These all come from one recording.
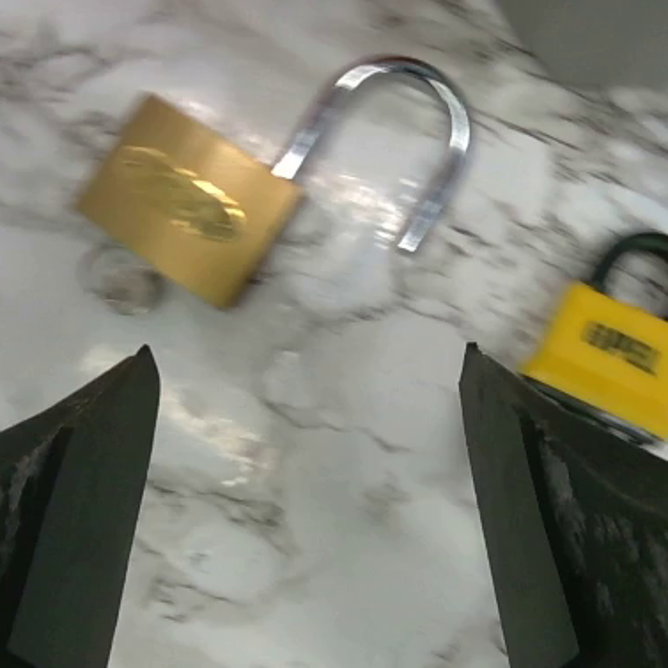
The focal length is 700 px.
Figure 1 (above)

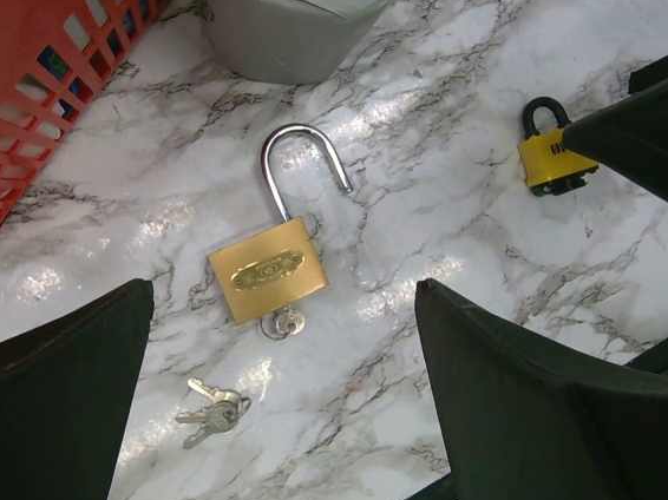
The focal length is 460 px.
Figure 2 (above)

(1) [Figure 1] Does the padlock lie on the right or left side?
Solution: right
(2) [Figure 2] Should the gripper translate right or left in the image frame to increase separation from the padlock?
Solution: left
